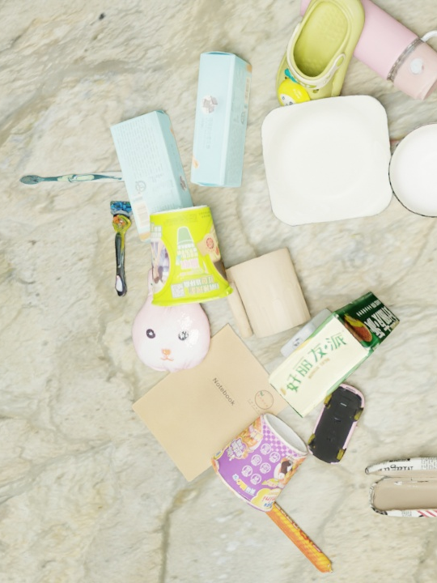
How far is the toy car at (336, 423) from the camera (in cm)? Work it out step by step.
Edge pixels: (352, 385), (320, 459)
Actual size ≈ 11.2 cm
Apparent size = √((352 - 320)² + (459 - 385)²) = 81 px
Focal length ≈ 740 px
Depth = focal length × actual size / apparent size = 740 × 11.2 / 81 = 102.3 cm
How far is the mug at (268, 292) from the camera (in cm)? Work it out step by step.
Edge pixels: (252, 258), (278, 333)
Actual size ≈ 10.9 cm
Apparent size = √((278 - 252)² + (333 - 258)²) = 79 px
Depth = focal length × actual size / apparent size = 740 × 10.9 / 79 = 102.1 cm
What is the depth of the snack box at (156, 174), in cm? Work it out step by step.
Edge pixels: (116, 123), (148, 237)
Actual size ≈ 16.8 cm
Apparent size = √((148 - 116)² + (237 - 123)²) = 118 px
Depth = focal length × actual size / apparent size = 740 × 16.8 / 118 = 105.4 cm
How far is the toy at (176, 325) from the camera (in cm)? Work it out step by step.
Edge pixels: (150, 270), (150, 368)
Actual size ≈ 14.2 cm
Apparent size = 368 - 270 = 98 px
Depth = focal length × actual size / apparent size = 740 × 14.2 / 98 = 107.2 cm
